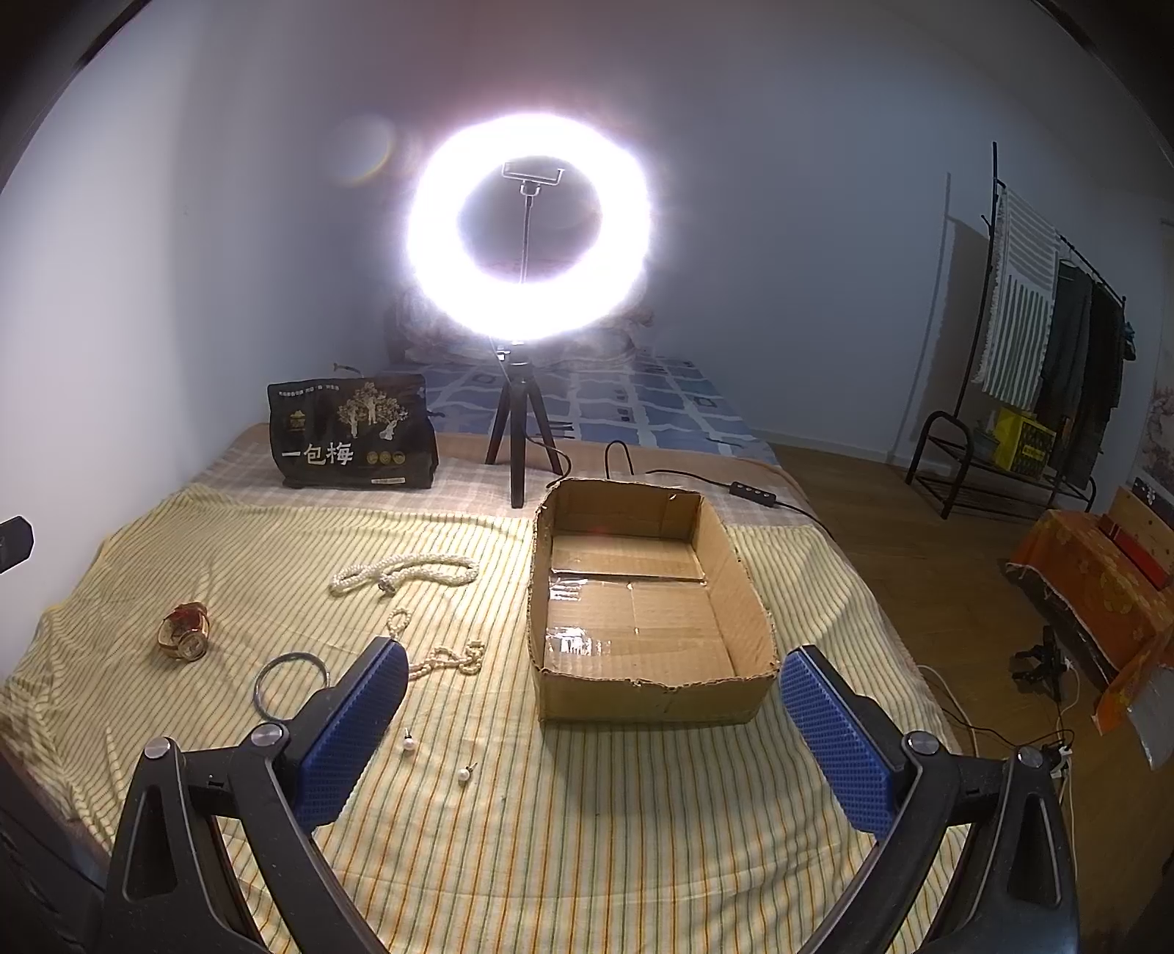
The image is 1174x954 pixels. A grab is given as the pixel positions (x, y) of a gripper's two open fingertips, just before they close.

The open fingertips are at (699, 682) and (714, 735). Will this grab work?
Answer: Yes

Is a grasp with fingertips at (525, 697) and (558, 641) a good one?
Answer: No

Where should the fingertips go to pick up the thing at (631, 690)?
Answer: [[639, 741], [663, 678]]

